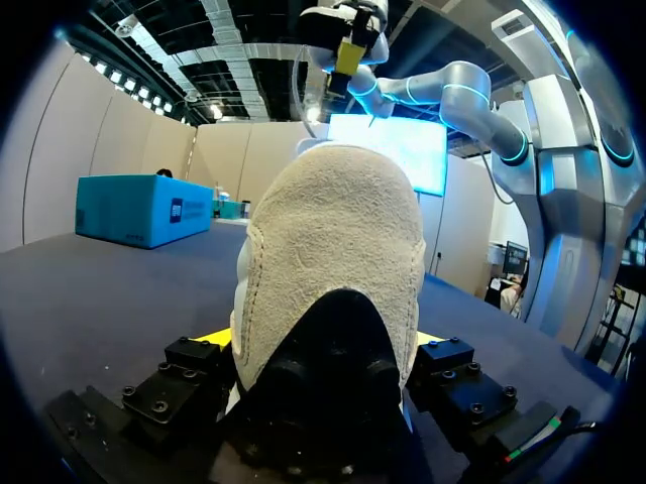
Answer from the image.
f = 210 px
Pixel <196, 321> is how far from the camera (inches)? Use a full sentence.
The depth of pixel <196, 321> is 6.1 inches.
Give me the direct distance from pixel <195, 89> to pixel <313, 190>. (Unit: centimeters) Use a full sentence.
A string stretched from pixel <195, 89> to pixel <313, 190> would measure 549.2 centimeters.
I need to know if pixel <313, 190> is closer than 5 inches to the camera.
yes
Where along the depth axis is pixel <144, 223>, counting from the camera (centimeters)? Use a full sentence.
In this image, the depth of pixel <144, 223> is roughly 29.7 centimeters.
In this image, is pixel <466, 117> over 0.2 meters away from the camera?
yes
